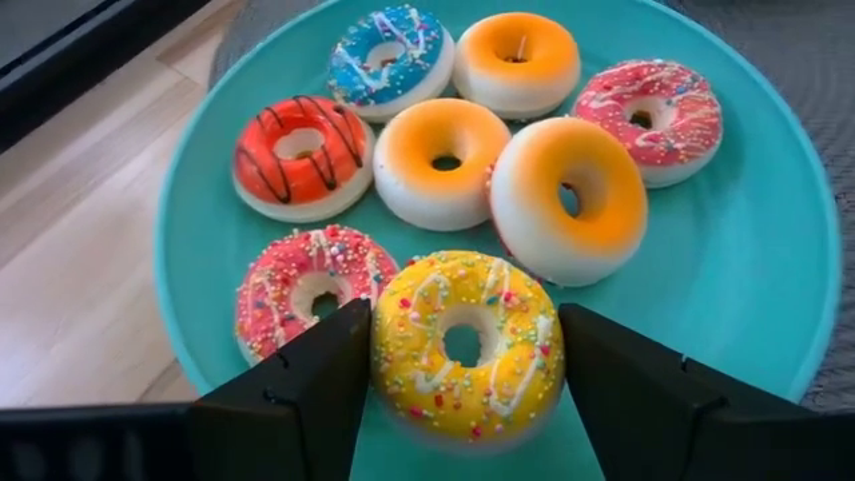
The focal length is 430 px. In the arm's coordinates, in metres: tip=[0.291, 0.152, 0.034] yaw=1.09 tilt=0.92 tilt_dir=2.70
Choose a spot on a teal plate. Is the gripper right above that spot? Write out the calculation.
Teal plate: pixel (748, 307)
Going straight down, the gripper lands at: (471, 319)
Offset right in the picture ≈ 0.077 m
Offset up in the picture ≈ 0.006 m
Picture right, in the arm's axes = (cos(yaw), sin(yaw)) = (cos(1.09), sin(1.09)) = (0.462, 0.887)
Picture up, in the arm's axes = (-sin(yaw), cos(yaw)) = (-0.887, 0.462)
Move = offset right × picture right + offset up × picture up = 0.077 × (0.462, 0.887) + 0.006 × (-0.887, 0.462) = (0.030, 0.071) m
New position = tip + move = (0.291, 0.152) + (0.030, 0.071) = (0.321, 0.223) m
Distance to move = √(0.030² + 0.071²) = 0.077 m
Lined up (within 0.02 m)? 0.077 ≥ 0.02, so no
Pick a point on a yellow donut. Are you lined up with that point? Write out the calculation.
Yellow donut: pixel (400, 350)
Going straight down, the gripper lands at: (471, 319)
Offset right in the picture ≈ -0.016 m
Offset up in the picture ≈ -0.012 m
Picture right, in the arm's axes = (cos(yaw), sin(yaw)) = (cos(1.09), sin(1.09)) = (0.462, 0.887)
Picture up, in the arm's axes = (-sin(yaw), cos(yaw)) = (-0.887, 0.462)
Move = offset right × picture right + offset up × picture up = -0.016 × (0.462, 0.887) + (-0.012) × (-0.887, 0.462) = (0.003, -0.020) m
New position = tip + move = (0.291, 0.152) + (0.003, -0.020) = (0.294, 0.132) m
Distance to move = √(0.003² + (-0.020)²) = 0.02022 m
Lined up (within 0.02 m)? 0.02022 ≥ 0.02, so no
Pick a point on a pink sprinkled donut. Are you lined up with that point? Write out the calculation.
Pink sprinkled donut: pixel (307, 289)
Going straight down, the gripper lands at: (471, 319)
Offset right in the picture ≈ -0.045 m
Offset up in the picture ≈ 0.014 m
Picture right, in the arm's axes = (cos(yaw), sin(yaw)) = (cos(1.09), sin(1.09)) = (0.462, 0.887)
Picture up, in the arm's axes = (-sin(yaw), cos(yaw)) = (-0.887, 0.462)
Move = offset right × picture right + offset up × picture up = -0.045 × (0.462, 0.887) + 0.014 × (-0.887, 0.462) = (-0.033, -0.033) m
New position = tip + move = (0.291, 0.152) + (-0.033, -0.033) = (0.258, 0.119) m
Distance to move = √((-0.033)² + (-0.033)²) = 0.047 m
Lined up (within 0.02 m)? 0.047 ≥ 0.02, so no
